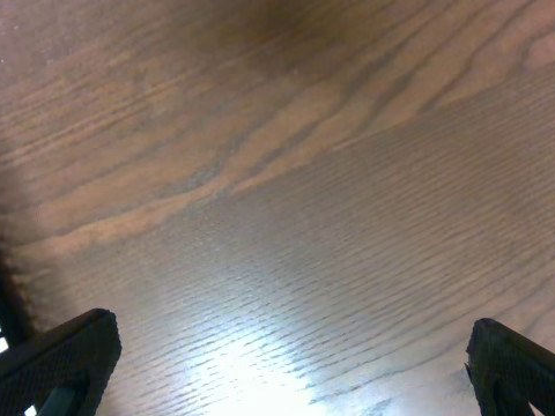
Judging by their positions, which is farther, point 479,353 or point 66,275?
point 66,275

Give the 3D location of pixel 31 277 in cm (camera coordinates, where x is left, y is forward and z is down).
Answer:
(17.6, 27.4, 5.0)

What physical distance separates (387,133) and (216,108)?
120 mm

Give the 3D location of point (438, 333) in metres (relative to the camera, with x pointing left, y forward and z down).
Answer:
(-0.115, 0.263, 0.090)

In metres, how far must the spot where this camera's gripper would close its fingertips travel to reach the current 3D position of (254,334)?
0.184

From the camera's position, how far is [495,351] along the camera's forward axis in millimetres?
82

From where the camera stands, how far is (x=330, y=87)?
0.846 ft

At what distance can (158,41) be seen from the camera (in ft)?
0.855

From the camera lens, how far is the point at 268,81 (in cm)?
25.9

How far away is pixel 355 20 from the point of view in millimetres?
255

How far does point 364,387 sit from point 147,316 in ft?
0.540

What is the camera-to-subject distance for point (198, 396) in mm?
273

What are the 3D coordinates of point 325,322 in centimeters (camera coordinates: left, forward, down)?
(-3.4, 26.6, 8.2)

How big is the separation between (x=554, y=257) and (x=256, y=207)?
0.702 ft

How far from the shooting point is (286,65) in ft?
0.847

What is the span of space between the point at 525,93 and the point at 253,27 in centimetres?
19.4

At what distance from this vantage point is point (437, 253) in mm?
260

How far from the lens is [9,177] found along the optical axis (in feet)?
0.887

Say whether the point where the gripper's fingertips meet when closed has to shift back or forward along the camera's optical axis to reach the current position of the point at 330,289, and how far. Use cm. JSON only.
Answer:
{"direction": "forward", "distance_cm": 17.0}

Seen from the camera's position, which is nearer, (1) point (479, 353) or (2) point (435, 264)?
(1) point (479, 353)

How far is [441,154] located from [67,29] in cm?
27.4

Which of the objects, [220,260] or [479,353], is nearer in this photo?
[479,353]

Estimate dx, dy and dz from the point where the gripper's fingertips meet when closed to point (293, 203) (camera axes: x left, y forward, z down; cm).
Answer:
(-0.8, 16.8, -3.7)

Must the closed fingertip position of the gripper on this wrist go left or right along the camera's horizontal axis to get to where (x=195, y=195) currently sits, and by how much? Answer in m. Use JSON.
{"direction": "left", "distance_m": 0.060}

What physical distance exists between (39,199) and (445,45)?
0.998 ft
